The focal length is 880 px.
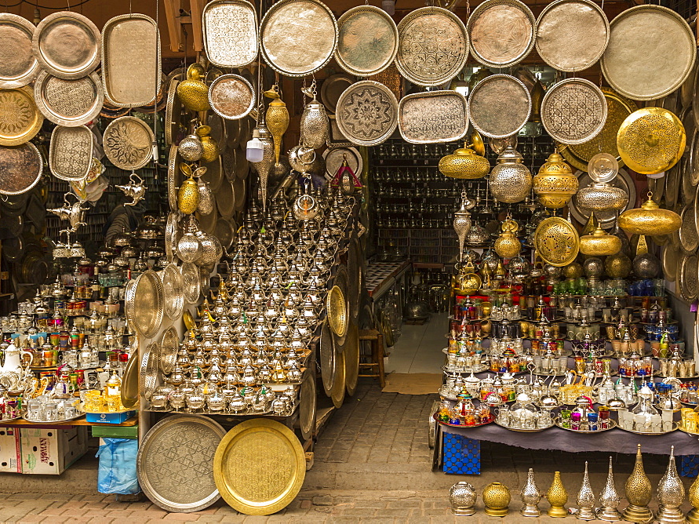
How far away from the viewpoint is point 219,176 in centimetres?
630

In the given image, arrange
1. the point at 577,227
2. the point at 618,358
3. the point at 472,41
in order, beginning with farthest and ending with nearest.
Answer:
the point at 577,227, the point at 618,358, the point at 472,41

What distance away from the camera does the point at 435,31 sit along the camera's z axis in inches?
196

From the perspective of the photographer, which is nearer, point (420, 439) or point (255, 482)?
point (255, 482)

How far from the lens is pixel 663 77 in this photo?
4.88m

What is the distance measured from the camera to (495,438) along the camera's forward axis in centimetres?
525

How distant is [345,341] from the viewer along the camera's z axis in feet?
23.5

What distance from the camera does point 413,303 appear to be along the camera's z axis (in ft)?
37.5

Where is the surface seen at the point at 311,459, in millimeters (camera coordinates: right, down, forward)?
(-231, 1212, 5411)

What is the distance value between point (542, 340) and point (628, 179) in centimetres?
169

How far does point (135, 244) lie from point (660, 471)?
4444mm

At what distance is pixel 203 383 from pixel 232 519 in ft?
2.65

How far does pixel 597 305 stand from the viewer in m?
6.51

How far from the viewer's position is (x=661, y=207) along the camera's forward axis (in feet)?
20.6

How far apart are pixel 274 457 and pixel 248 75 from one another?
2.84 metres

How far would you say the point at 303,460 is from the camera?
511 centimetres

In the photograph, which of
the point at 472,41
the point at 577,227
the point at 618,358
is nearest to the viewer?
the point at 472,41

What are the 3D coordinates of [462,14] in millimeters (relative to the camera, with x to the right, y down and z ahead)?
(888, -1946, 6939)

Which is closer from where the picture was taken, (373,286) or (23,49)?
(23,49)

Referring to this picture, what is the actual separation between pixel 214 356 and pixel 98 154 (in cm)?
157

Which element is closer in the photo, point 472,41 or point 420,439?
point 472,41

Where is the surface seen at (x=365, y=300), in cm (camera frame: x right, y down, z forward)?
(15, 35, 821)

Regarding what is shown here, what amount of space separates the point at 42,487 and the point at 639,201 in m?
5.13
